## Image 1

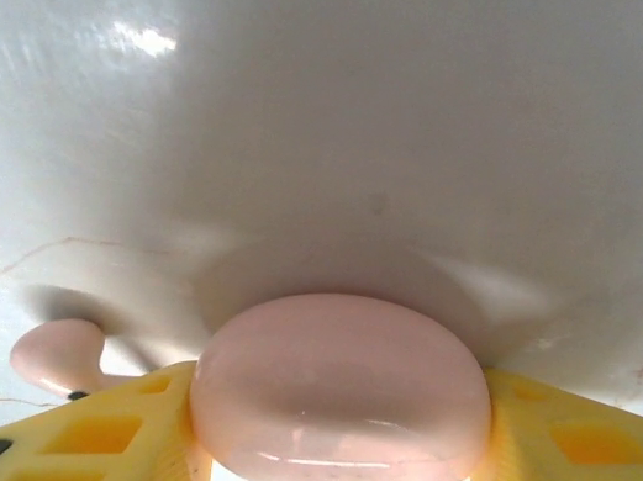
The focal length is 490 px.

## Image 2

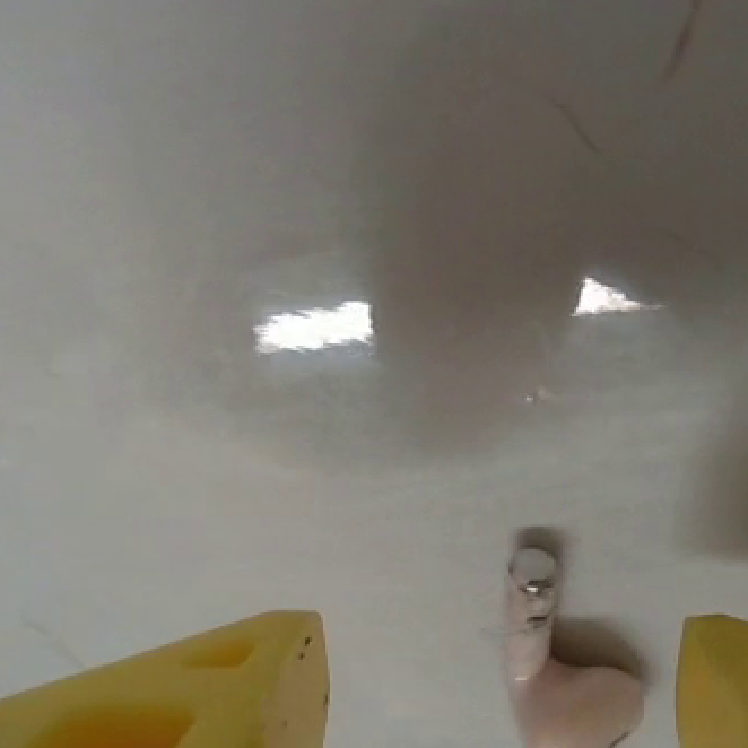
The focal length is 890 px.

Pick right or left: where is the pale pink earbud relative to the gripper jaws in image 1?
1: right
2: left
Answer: 2
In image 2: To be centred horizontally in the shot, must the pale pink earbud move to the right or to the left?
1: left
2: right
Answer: 1
